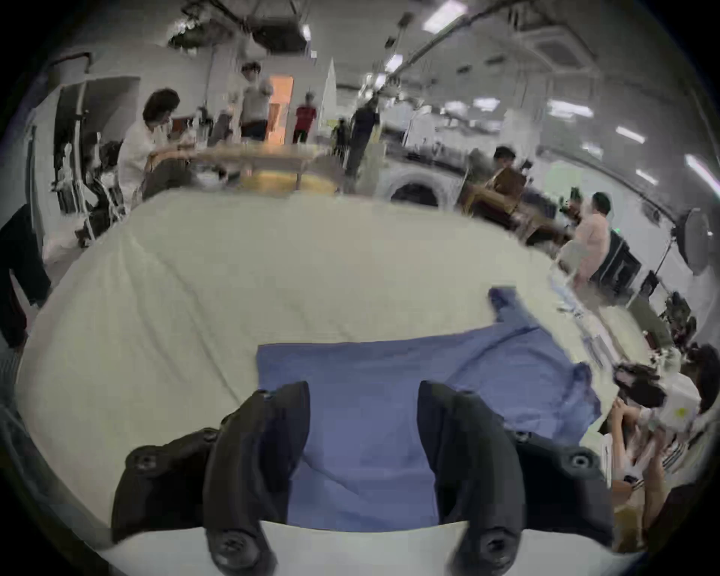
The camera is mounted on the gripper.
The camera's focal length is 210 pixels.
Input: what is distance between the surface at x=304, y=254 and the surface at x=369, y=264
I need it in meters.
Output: Straight line: 0.136 meters.
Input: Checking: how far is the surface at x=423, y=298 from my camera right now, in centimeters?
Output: Maybe 39.3 centimeters.
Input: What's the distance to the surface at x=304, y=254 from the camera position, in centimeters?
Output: That's 42.5 centimeters.
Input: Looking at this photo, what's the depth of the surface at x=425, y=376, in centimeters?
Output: Estimated at 26.4 centimeters.
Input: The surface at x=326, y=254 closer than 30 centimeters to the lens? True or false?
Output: false
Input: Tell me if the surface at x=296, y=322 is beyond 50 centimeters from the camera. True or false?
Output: false
